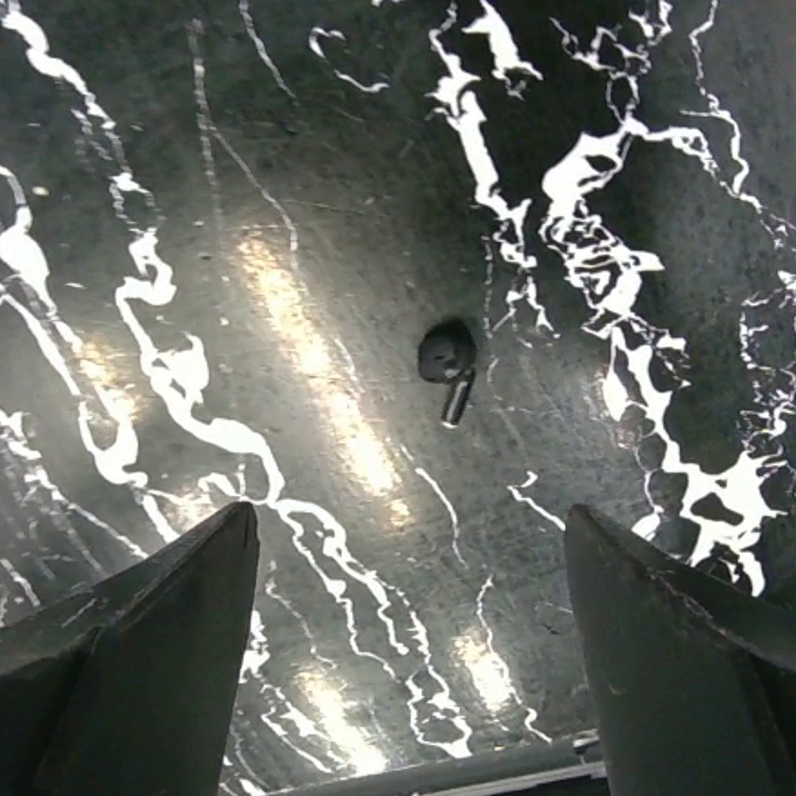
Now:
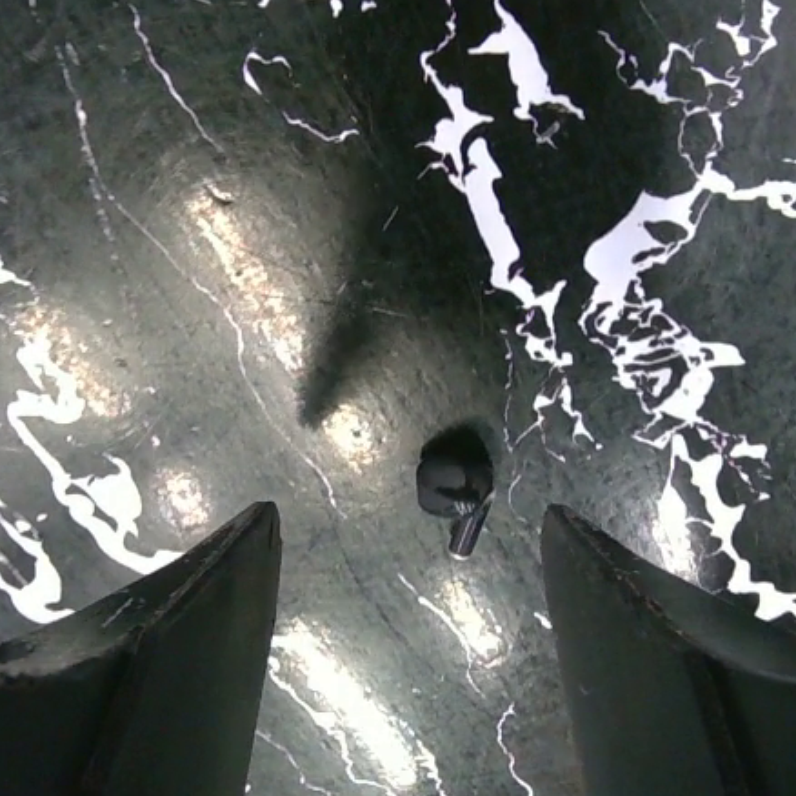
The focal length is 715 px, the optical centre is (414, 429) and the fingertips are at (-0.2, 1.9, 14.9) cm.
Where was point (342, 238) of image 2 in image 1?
[371, 163]
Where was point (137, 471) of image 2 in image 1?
[207, 347]
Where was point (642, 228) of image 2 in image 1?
[584, 160]
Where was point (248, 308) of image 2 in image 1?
[301, 215]
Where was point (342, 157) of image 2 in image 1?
[374, 103]
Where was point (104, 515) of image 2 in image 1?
[178, 385]
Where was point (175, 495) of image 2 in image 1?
[233, 369]
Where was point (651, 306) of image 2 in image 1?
[592, 220]
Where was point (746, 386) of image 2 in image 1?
[665, 287]
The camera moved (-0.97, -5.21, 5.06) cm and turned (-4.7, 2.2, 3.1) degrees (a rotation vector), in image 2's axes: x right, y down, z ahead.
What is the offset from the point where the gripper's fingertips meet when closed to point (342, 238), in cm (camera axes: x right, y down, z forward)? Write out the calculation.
Same point in image 1: (371, 163)
Lens distortion: small
With the camera's turn undone = (371, 163) rotated by (4.7, -2.2, -3.1) degrees = (325, 97)
Shift in y = 97 - 238 = -141 px
Pixels from centre = 97 - 429 = -332 px
Depth = (focal length * move down - pixels from centre * move ahead) / shift = (715 * (-5.21) - (-332) * 5.06) / (-141) = (-3725.15 - (-1679.92)) / (-141) = -2045.23 / (-141) = 14.5 cm
Right of the camera = (x - centre x) * depth / focal length = (342 - 414) * 14.5 / 715 = -1.5 cm
Down from the camera = (y - centre y) * depth / focal length = (238 - 429) * 14.5 / 715 = -3.9 cm
From the fingertips = (right, down, depth) - fingertips = (-1.5, -3.9, 14.5) - (-0.2, 1.9, 14.9) = (-1.3, -5.8, -0.4) cm
Would closing now pinch that exact spot? no
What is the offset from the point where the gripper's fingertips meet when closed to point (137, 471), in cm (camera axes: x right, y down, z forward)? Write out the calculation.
Same point in image 1: (207, 347)
Lens distortion: small
With the camera's turn undone = (207, 347) rotated by (4.7, -2.2, -3.1) degrees = (168, 298)
Shift in y = 298 - 471 = -173 px
Pixels from centre = 298 - 429 = -131 px
Depth = (focal length * move down - pixels from centre * move ahead) / shift = (715 * (-5.21) - (-131) * 5.06) / (-173) = (-3725.15 - (-662.86)) / (-173) = -3062.29 / (-173) = 17.7 cm
Right of the camera = (x - centre x) * depth / focal length = (137 - 414) * 17.7 / 715 = -6.9 cm
Down from the camera = (y - centre y) * depth / focal length = (471 - 429) * 17.7 / 715 = 1.0 cm
From the fingertips = (right, down, depth) - fingertips = (-6.9, 1.0, 17.7) - (-0.2, 1.9, 14.9) = (-6.7, -0.9, 2.8) cm
Would closing now pinch that exact spot? no
